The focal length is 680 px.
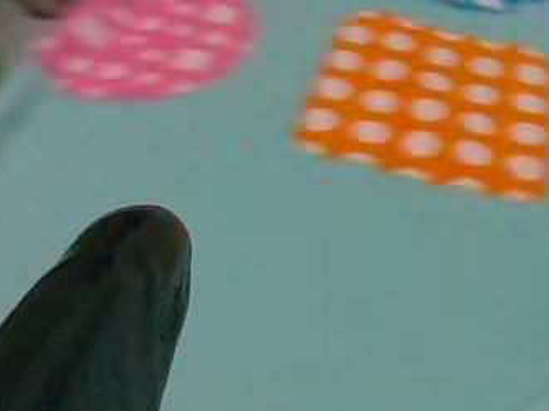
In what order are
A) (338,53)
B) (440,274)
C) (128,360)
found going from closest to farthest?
(128,360) → (440,274) → (338,53)

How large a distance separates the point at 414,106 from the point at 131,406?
311 millimetres

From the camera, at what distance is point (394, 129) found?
1.161 feet

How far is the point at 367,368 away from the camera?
26.0 cm

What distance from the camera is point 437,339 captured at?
268 mm

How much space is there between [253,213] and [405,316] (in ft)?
0.282

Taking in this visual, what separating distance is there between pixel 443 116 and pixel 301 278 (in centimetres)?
13.5

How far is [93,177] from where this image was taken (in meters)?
0.331

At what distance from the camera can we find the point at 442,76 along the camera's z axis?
1.267 ft

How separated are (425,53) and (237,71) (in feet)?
0.374

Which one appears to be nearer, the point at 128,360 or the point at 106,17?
the point at 128,360

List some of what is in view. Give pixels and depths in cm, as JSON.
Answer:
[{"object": "teal blanket", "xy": [376, 294], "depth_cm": 28.3}]

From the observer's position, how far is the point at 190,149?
34.4 centimetres

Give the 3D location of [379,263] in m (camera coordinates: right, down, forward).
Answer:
(0.047, 0.026, 0.295)

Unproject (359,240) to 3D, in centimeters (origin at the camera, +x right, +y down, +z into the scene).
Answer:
(3.9, 1.6, 30.4)

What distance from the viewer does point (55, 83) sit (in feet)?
1.229

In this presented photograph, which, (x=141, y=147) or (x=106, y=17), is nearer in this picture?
(x=141, y=147)

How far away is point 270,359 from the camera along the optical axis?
26.4cm
